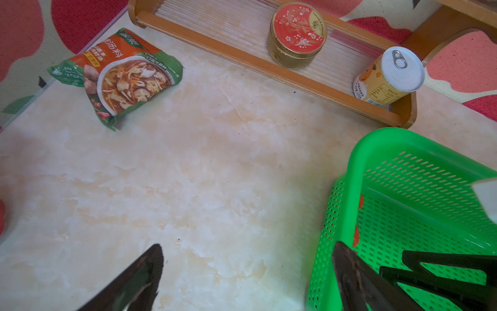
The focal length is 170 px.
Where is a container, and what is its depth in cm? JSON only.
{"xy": [297, 35], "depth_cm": 29.1}
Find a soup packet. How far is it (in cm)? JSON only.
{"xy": [125, 70], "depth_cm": 25.2}
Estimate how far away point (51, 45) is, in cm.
27.9
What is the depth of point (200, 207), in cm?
23.2
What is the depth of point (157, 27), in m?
0.28
